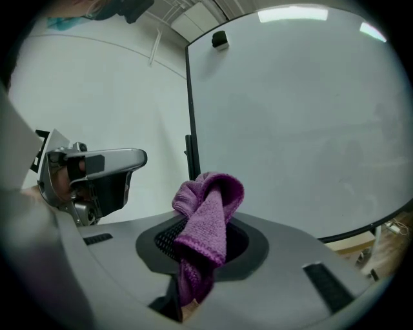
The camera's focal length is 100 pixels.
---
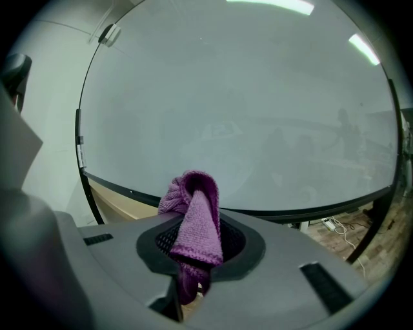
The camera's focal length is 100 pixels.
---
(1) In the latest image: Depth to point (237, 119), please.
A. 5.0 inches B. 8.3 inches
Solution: B
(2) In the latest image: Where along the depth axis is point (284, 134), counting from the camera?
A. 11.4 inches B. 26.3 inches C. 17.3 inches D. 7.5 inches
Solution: D
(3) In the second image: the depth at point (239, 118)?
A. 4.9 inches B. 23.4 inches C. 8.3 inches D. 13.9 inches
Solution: C
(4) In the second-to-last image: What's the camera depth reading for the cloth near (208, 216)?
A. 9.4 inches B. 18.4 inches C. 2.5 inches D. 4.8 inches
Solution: C
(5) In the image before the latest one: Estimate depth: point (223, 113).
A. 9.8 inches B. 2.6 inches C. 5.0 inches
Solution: A
